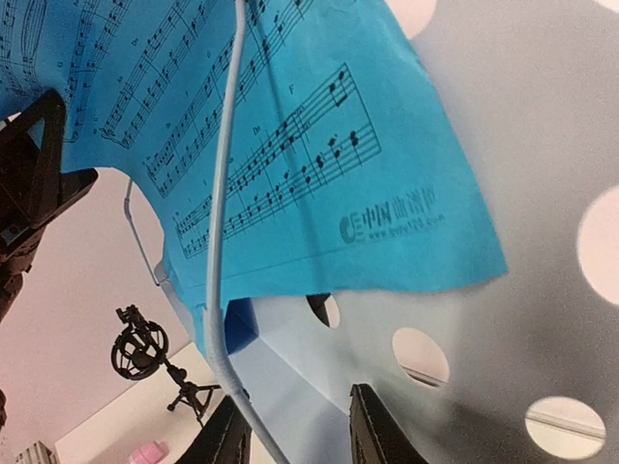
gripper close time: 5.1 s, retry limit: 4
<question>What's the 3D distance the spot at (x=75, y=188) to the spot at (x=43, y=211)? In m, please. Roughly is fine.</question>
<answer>0.03 m</answer>
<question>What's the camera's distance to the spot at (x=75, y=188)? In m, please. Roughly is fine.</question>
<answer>0.19 m</answer>
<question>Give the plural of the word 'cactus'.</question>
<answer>The plural of 'cactus' is 'cacti', though 'cactuses' is also accepted.</answer>
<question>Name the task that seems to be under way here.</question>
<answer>Handling sheet music on a stand</answer>
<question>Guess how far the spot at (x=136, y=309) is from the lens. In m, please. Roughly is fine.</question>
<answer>0.49 m</answer>
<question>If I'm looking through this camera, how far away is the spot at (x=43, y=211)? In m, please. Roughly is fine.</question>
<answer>0.16 m</answer>
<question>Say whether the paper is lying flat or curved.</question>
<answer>Curved</answer>
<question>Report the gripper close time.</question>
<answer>The gripper close time is 5.1 s.</answer>
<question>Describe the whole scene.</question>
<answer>A blue sheet printed with musical notation rests against a grey metal panel with round holes, and a thin pale arm crosses in front of it. Black gripper parts show at the left and bottom edges. In the background are a pale wall, a black device with a round part, and a small pink object.</answer>
